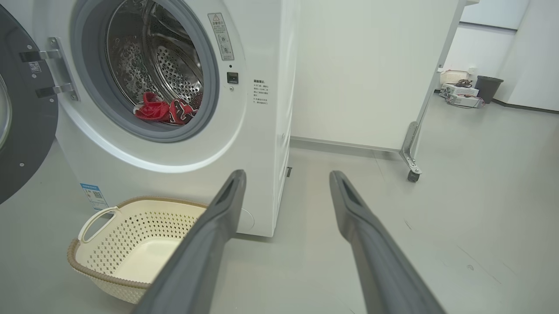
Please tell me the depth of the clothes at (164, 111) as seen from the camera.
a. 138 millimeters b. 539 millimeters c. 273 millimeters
b
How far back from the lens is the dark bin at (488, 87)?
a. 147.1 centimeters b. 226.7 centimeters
b
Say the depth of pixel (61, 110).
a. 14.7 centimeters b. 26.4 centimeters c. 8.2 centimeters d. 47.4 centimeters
d
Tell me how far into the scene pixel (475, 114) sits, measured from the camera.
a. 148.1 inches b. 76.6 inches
b
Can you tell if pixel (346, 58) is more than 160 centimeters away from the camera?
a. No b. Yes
a
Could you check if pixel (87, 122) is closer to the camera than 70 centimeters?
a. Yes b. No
a
